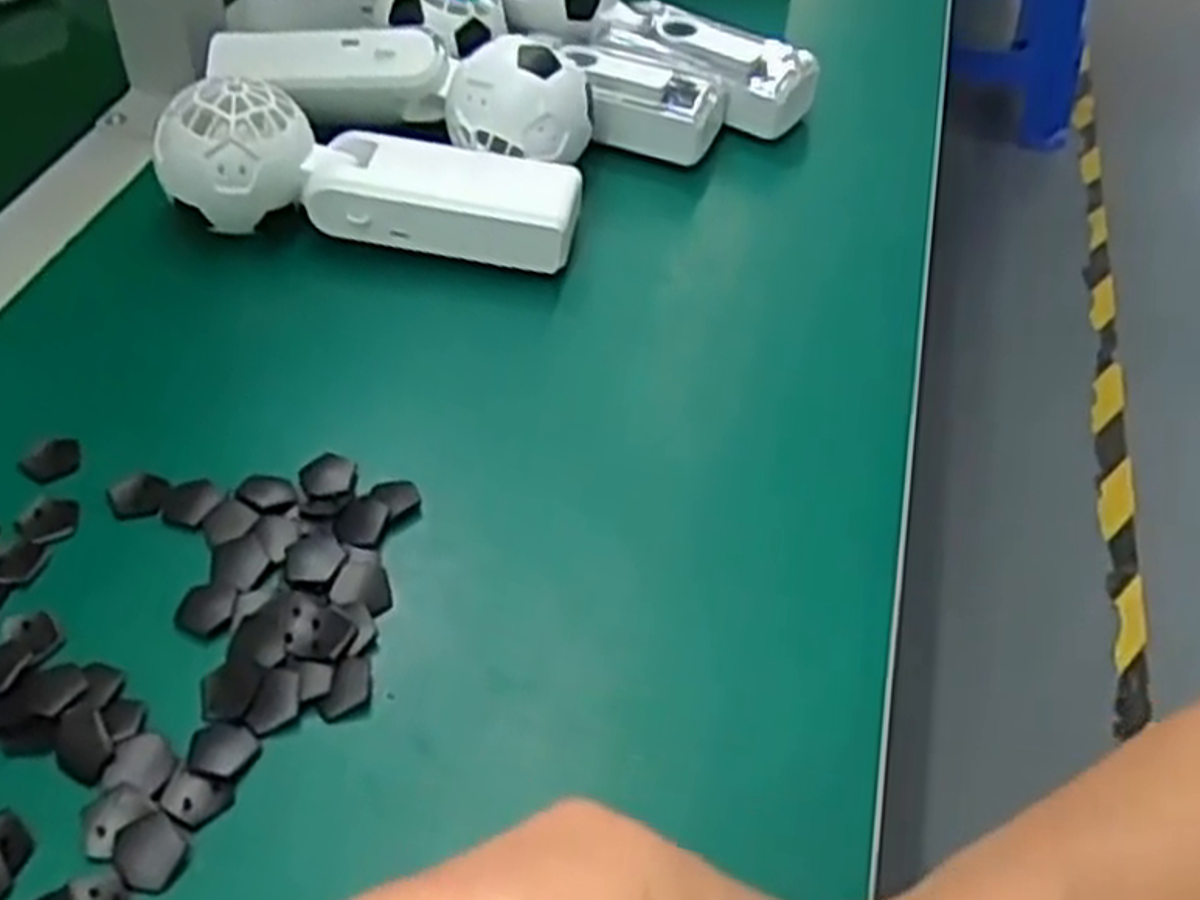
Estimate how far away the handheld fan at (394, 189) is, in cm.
46.8
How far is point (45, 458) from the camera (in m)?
0.392
